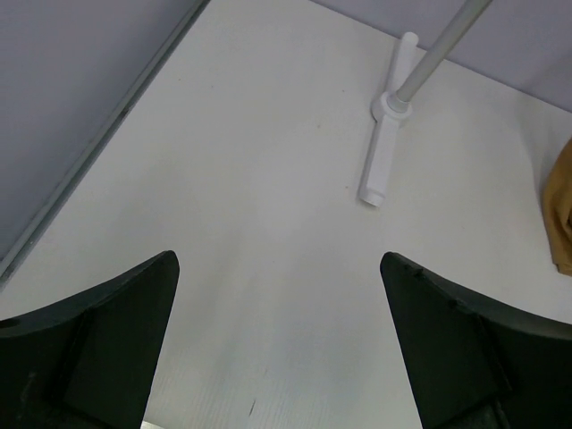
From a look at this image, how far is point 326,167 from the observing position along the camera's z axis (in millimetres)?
500

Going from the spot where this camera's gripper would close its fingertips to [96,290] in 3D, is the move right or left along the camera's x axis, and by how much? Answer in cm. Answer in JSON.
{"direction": "left", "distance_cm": 5.3}

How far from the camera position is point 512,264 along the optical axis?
49.9 cm

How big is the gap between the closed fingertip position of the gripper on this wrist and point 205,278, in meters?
0.274

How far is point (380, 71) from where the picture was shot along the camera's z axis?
609 mm

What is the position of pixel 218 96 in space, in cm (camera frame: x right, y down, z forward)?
(-10.1, -17.8, 51.3)

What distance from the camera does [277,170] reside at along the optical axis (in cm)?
48.2

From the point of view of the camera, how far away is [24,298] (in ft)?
1.172

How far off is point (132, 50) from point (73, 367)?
20.89 inches

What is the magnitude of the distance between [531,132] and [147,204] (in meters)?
0.664

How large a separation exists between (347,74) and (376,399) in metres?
0.489

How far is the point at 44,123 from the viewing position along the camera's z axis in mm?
386

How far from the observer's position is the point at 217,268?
1.345 ft

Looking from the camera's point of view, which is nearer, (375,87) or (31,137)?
(31,137)

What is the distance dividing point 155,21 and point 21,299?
0.426 metres

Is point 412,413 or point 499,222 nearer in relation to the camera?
point 412,413

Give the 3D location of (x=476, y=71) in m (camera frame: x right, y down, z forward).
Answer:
(0.366, -0.282, 0.667)

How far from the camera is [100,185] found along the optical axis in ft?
1.385

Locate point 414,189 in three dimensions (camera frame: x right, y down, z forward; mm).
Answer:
(189, -41, 517)

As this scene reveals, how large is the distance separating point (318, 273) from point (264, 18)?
1.503 feet

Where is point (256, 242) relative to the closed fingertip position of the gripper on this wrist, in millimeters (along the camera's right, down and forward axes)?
(-37, 12, 283)

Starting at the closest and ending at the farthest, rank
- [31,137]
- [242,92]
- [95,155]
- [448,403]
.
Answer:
1. [448,403]
2. [31,137]
3. [95,155]
4. [242,92]

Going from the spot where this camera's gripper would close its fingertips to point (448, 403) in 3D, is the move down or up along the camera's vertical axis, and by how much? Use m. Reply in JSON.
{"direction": "down", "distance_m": 0.032}

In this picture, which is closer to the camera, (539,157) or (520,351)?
(520,351)

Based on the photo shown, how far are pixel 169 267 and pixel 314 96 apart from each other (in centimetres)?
47.2

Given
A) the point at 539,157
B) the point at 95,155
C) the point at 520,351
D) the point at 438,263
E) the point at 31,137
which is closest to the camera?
the point at 520,351

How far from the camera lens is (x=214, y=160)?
468 millimetres
